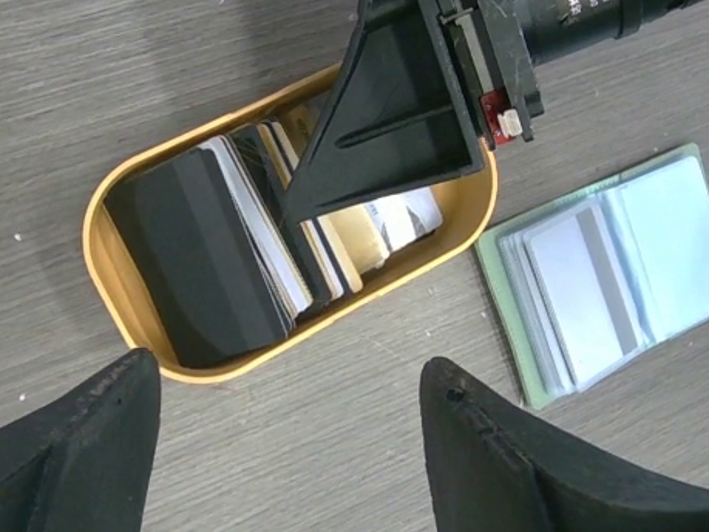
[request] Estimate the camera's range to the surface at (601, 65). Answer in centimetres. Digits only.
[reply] 39.8
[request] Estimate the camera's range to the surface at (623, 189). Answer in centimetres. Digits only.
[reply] 39.0
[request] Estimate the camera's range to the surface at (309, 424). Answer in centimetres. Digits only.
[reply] 33.9
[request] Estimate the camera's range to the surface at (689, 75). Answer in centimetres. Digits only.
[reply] 42.0
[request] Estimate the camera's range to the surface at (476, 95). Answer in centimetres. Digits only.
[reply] 23.6
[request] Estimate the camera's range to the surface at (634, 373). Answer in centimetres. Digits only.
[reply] 40.9
